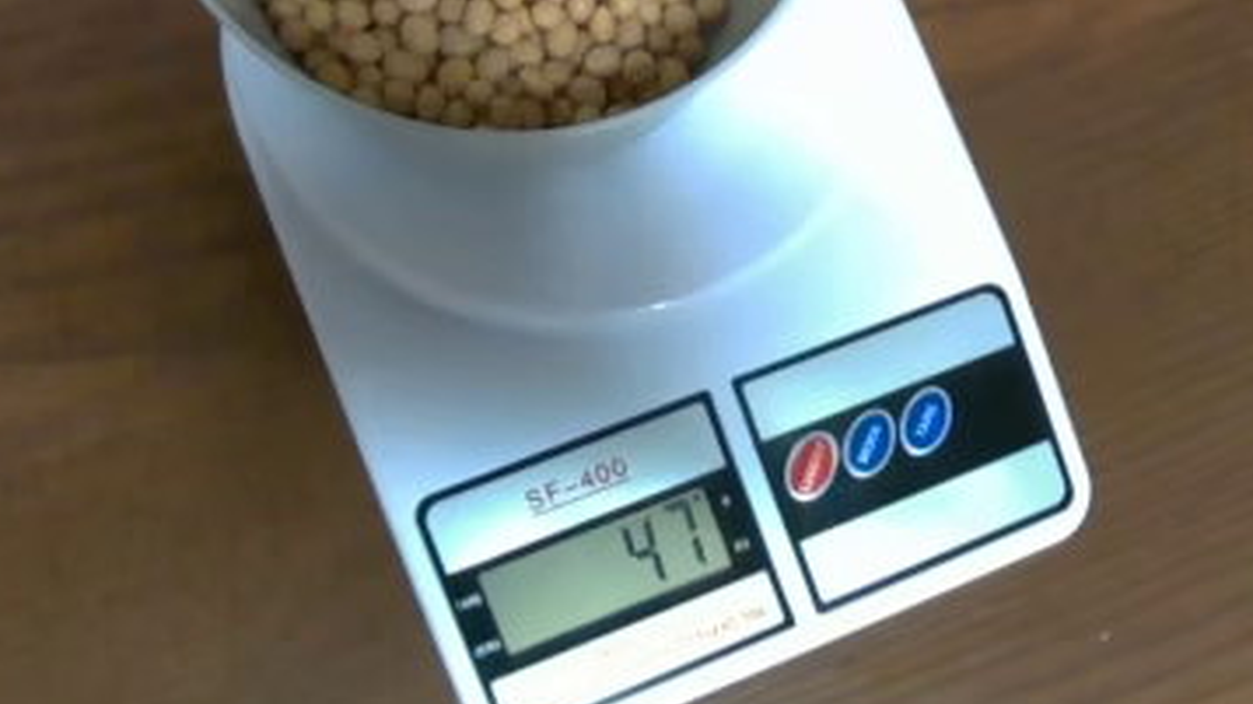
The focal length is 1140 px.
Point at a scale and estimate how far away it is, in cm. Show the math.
Pixel: (673, 323)
Endpoints: (313, 321), (933, 81)
Span in the image = sqrt((933 - 313)^2 + (321 - 81)^2) = 665 px
Physical span: about 15.0 cm
Depth = focal length * physical span / span in the image = 1140 * 15.0 / 665 = 25.7 cm
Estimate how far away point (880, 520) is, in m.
0.257
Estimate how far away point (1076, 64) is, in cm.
29.5
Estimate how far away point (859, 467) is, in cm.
25.6
